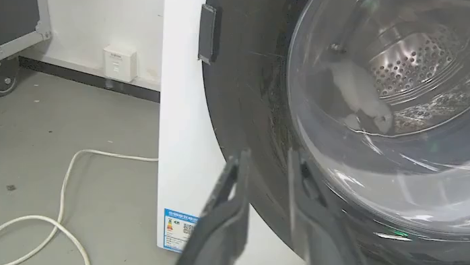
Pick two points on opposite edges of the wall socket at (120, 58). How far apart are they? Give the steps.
Real size ≈ 10.9 cm
Endpoints: (120, 46), (120, 80)
Size in the image = 80 - 46 = 34 px
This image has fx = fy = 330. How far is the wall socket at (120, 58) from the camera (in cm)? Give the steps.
Distance = focal length × real size / size in the image = 330 × 10.9 / 34 = 105.8 cm
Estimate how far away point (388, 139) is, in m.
0.469
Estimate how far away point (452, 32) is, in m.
0.382
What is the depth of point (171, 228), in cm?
59.3
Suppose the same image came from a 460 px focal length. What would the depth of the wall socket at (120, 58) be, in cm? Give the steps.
Distance = focal length × real size / size in the image = 460 × 10.9 / 34 = 147.5 cm
